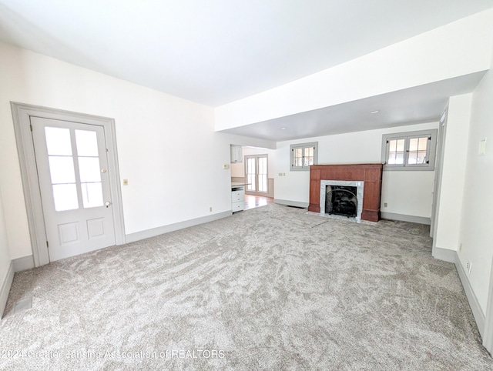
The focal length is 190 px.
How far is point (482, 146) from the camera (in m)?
1.91
